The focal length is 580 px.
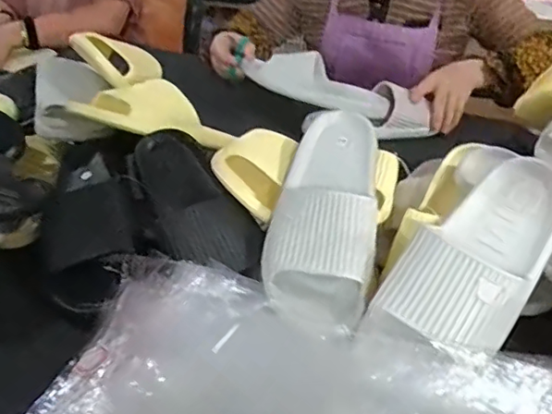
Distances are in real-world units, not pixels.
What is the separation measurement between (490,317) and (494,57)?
0.671 metres

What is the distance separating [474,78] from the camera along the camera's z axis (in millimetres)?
981

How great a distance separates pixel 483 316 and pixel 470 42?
0.872m

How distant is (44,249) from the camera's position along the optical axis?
66.6cm

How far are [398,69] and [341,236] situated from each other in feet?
2.256

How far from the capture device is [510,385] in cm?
47.9

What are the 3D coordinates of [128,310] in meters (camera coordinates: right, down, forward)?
(-0.139, 0.098, 0.551)

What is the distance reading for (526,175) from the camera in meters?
0.569

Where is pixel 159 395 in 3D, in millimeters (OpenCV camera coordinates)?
(-100, 161, 499)

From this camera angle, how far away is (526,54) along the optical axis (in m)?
1.081

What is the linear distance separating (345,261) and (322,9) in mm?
849

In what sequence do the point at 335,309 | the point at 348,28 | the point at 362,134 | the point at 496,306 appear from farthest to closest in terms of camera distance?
the point at 348,28 → the point at 362,134 → the point at 335,309 → the point at 496,306

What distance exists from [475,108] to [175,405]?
72.7cm

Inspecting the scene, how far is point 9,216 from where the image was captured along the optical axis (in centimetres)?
66.9

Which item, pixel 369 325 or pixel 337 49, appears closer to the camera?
pixel 369 325

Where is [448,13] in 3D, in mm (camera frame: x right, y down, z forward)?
(340, -381, 1144)

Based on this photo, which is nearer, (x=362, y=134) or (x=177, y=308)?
(x=177, y=308)

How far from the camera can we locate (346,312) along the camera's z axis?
0.544m

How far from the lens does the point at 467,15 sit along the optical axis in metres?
1.150

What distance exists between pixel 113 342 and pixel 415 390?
0.275 m

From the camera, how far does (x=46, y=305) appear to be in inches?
26.15

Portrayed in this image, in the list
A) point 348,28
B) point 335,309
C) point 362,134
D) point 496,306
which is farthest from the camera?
point 348,28

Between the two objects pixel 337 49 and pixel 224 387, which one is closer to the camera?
pixel 224 387
